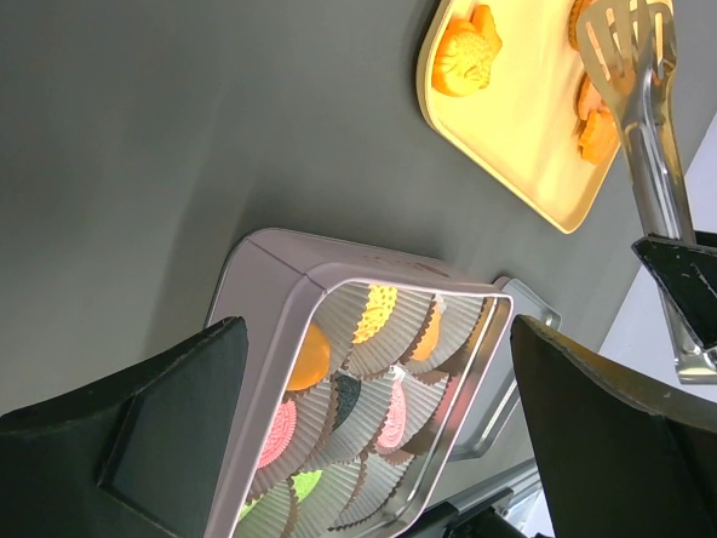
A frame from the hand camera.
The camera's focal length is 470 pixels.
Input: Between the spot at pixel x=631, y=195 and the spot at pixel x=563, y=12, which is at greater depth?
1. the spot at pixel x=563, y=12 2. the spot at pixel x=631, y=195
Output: 2. the spot at pixel x=631, y=195
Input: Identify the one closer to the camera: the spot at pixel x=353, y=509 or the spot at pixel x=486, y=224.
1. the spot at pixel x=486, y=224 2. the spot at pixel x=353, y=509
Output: 2. the spot at pixel x=353, y=509
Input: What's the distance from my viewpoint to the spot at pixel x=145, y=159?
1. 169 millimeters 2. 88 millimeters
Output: 1. 169 millimeters
